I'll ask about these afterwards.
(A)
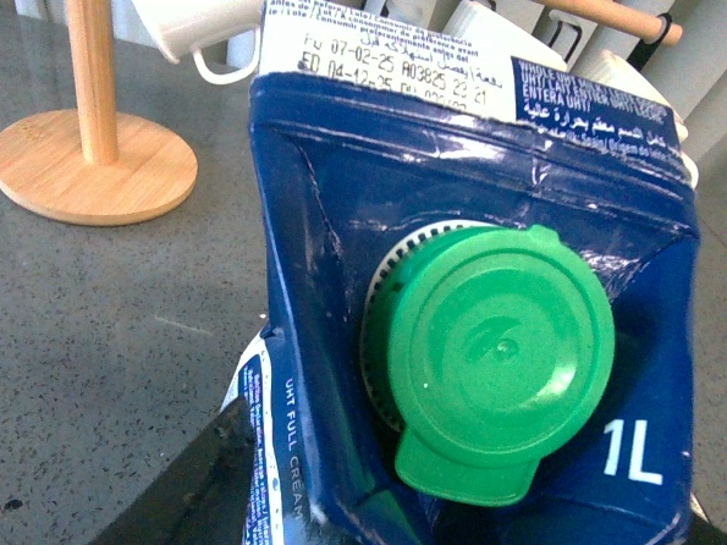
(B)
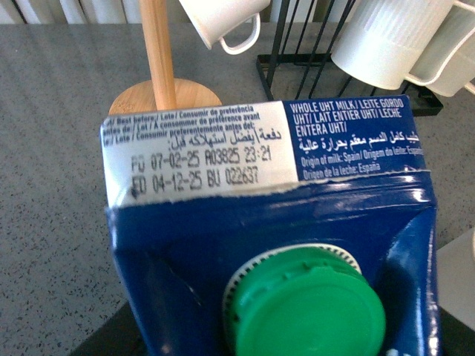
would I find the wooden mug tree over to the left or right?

left

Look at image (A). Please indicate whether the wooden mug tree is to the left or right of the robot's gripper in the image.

left

